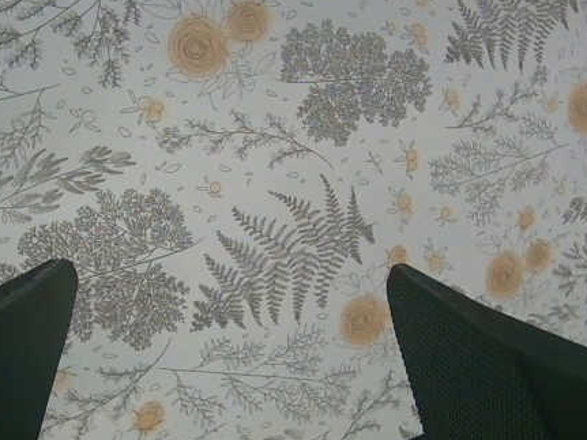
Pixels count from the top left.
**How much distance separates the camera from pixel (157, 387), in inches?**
14.0 inches

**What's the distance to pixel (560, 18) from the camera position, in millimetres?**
488 millimetres

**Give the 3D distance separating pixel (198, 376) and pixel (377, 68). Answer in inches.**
10.2 inches

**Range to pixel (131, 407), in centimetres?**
34.8 centimetres

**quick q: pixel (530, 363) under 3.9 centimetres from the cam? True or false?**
false

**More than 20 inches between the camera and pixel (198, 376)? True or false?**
false

